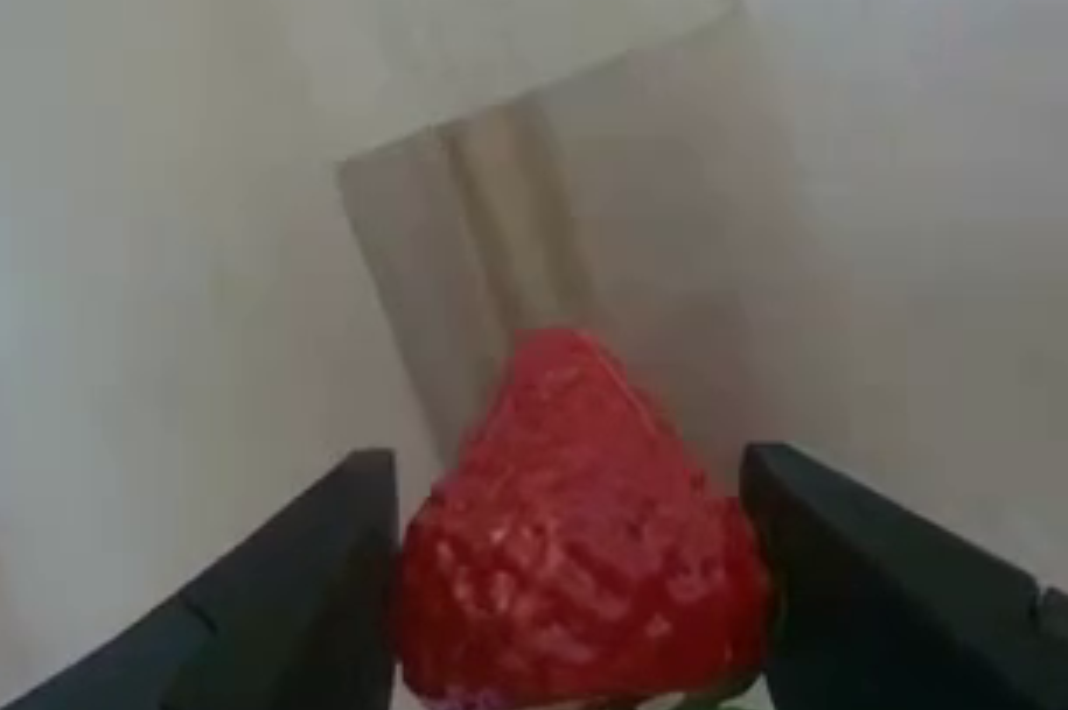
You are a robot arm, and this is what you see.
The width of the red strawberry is 1.1 inches.
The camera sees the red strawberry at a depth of 3.6 inches.
